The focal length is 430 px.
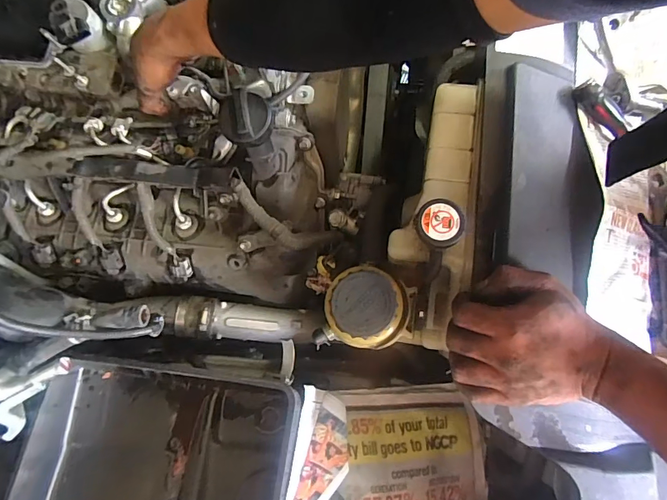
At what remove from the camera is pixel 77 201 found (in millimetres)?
560

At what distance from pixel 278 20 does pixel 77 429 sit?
0.56 metres

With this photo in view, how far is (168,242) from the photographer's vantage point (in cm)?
57.8

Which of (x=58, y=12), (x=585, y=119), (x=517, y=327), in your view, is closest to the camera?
(x=517, y=327)

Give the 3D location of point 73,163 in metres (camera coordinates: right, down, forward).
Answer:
(-0.316, -0.107, 0.540)

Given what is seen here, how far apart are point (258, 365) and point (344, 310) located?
0.31 metres

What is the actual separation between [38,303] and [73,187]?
0.15 meters

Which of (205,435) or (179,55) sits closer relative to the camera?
(179,55)

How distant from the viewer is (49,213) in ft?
2.00

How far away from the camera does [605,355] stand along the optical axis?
0.35 metres

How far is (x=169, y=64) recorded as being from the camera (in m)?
0.49

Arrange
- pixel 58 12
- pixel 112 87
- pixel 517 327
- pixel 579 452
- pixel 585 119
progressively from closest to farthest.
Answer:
pixel 517 327 → pixel 579 452 → pixel 585 119 → pixel 58 12 → pixel 112 87

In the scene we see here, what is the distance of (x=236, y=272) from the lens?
1.920 feet

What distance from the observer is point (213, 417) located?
0.59 m

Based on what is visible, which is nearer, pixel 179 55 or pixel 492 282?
pixel 492 282

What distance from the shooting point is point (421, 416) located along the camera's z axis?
61.1 centimetres

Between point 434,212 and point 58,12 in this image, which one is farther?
point 58,12

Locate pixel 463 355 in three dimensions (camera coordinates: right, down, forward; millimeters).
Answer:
(120, 96, 389)

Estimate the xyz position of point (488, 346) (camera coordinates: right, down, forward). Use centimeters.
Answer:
(13.7, 8.5, 37.2)

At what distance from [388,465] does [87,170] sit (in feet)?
1.75

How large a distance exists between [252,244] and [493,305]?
0.30 meters

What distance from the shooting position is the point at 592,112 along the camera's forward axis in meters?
0.45

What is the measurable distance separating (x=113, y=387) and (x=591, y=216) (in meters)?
0.62
